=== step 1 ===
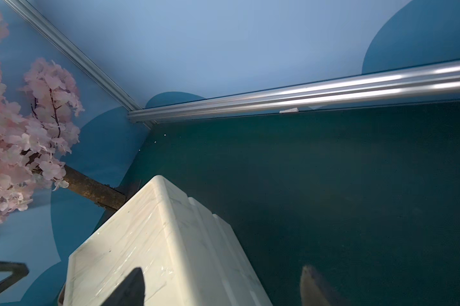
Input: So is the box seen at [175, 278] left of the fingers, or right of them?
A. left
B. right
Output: A. left
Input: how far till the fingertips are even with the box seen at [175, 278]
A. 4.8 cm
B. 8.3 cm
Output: B. 8.3 cm
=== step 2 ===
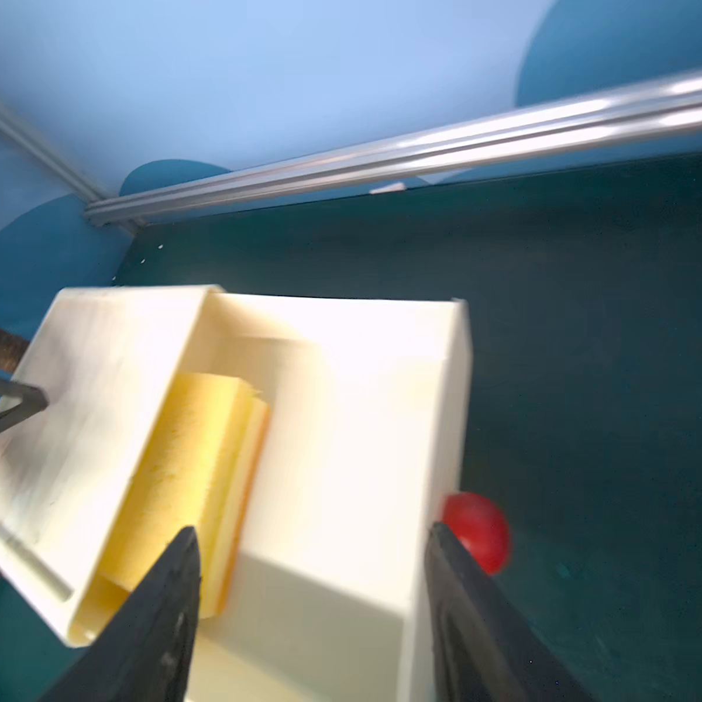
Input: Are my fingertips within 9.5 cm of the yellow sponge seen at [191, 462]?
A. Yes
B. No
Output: B. No
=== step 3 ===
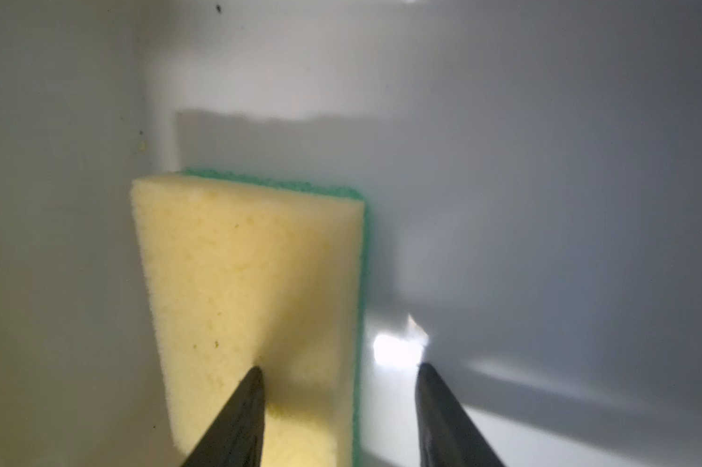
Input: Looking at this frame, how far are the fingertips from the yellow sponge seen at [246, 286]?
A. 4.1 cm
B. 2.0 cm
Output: A. 4.1 cm
